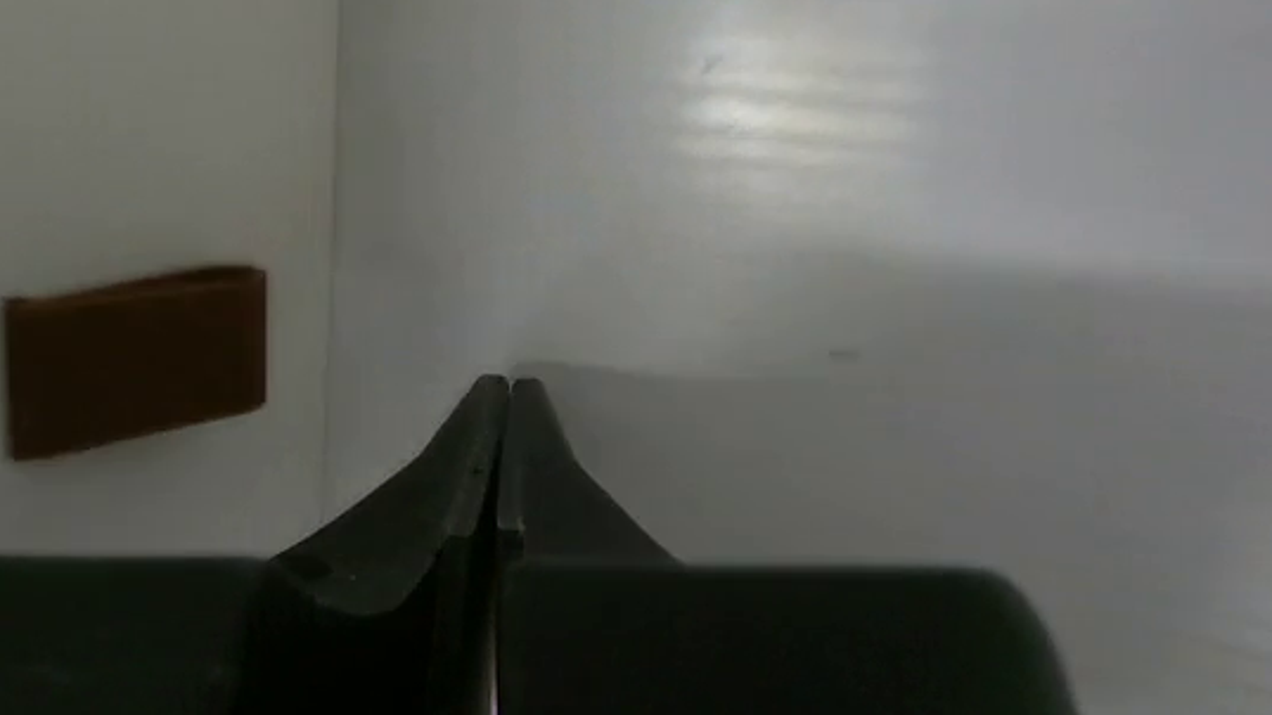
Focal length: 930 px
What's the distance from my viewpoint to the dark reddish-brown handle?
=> 130 millimetres
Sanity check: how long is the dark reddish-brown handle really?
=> 37 millimetres
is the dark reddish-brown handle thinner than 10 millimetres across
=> nope
